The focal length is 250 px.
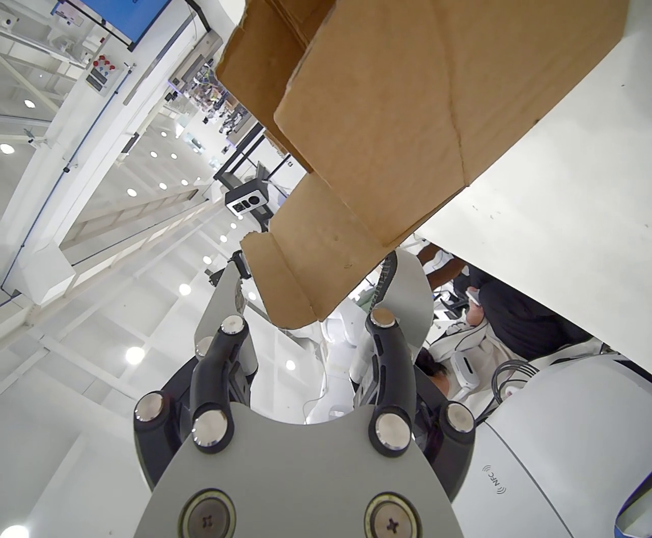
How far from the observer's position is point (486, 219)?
0.264 m

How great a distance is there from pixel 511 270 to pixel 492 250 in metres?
0.035

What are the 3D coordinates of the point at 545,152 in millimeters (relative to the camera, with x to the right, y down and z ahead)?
(141, -66, 137)

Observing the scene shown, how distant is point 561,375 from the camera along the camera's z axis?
1.101 ft

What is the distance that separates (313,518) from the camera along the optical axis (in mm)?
45

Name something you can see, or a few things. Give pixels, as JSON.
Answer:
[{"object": "brown carton", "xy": [408, 102]}]

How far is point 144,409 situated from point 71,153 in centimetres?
357.1

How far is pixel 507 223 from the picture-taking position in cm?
23.3

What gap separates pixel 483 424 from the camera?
37.2cm

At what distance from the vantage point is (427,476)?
50 millimetres

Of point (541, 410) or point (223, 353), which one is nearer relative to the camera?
point (223, 353)

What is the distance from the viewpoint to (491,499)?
0.939 feet

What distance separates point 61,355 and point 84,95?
2.707 metres

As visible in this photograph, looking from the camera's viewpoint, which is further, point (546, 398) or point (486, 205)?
point (546, 398)

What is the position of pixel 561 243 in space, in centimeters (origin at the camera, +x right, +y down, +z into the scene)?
(20.1, -1.4, 18.3)

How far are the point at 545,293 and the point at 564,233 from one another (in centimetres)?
13.7

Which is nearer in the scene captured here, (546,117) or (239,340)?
(239,340)

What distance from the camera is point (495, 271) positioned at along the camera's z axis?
35.2 centimetres
